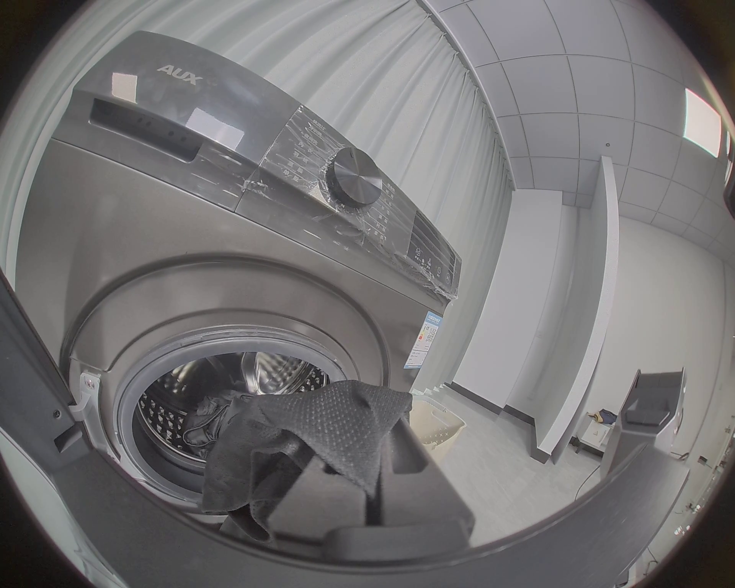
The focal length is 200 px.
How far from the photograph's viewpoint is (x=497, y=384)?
6.196ft

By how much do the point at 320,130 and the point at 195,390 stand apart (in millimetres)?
547

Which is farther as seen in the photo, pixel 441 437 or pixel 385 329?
pixel 441 437

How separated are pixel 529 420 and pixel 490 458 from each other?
1279 mm

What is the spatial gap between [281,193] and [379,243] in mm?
114

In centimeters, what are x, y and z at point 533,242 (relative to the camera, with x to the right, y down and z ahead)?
(206.7, -63.0, 198.4)

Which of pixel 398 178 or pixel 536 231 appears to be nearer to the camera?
pixel 398 178

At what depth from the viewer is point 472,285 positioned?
5.996 feet

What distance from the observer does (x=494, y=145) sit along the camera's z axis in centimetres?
160.0

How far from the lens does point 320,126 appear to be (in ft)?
0.506

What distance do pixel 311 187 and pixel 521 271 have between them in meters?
2.677

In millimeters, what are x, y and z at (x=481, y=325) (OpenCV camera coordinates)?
(1392, 391, 2194)

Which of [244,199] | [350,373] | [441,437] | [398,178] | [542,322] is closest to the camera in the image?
[244,199]

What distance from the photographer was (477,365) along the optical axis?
82.51 inches

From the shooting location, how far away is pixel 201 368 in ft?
1.208

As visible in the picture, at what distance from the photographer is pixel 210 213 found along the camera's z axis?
120mm

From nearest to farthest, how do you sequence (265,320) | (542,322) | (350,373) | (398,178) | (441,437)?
(265,320) < (350,373) < (441,437) < (398,178) < (542,322)

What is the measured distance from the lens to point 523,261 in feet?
6.647

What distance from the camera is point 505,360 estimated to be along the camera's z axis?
1912 millimetres

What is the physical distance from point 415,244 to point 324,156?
161 millimetres

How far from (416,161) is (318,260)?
108.6 cm

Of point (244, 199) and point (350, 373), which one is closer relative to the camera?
point (244, 199)

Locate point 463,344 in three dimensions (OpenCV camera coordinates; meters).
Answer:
(1.113, 0.596, 2.113)
